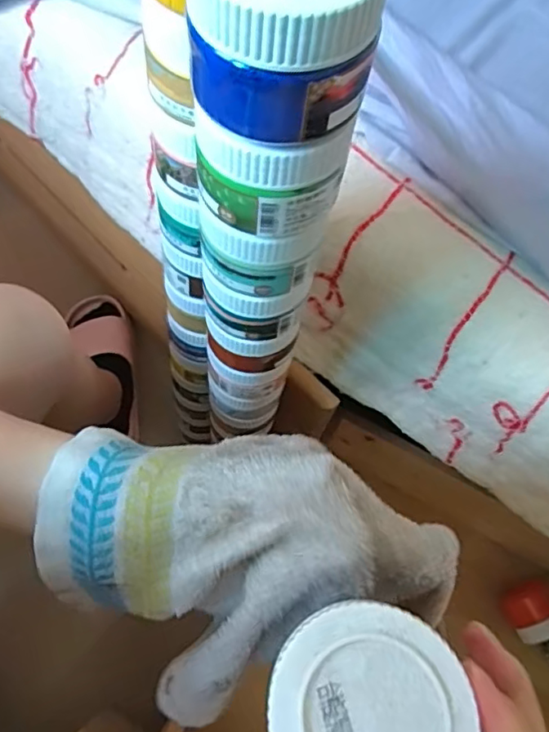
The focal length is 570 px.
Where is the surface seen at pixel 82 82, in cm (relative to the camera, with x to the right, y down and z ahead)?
(-17.8, -26.1, 51.0)

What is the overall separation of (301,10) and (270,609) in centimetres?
20.5

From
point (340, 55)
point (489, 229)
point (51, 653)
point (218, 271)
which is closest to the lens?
point (340, 55)

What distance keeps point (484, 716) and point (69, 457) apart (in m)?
0.18

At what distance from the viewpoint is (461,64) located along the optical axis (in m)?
0.51

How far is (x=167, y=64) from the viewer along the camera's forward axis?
0.24m

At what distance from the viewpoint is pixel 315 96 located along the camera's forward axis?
17.7cm

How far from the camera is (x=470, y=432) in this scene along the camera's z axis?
0.47m

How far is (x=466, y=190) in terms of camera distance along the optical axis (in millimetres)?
452

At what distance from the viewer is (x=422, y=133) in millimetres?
464

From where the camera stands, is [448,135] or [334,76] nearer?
[334,76]

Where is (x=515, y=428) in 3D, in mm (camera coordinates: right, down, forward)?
(181, 47, 438)

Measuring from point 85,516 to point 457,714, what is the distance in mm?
151

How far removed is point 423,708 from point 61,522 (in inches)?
5.95

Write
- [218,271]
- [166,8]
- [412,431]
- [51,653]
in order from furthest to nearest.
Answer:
1. [51,653]
2. [412,431]
3. [218,271]
4. [166,8]

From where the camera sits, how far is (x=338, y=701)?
0.18 metres

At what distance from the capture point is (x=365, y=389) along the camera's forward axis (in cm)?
51.4

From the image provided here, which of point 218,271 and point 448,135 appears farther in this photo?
point 448,135

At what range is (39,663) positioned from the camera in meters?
0.77

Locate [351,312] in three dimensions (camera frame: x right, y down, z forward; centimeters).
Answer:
(6.3, -4.5, 47.4)

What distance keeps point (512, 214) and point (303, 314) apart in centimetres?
18.4

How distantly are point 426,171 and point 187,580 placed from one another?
0.36 m

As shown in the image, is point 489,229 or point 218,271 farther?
point 489,229
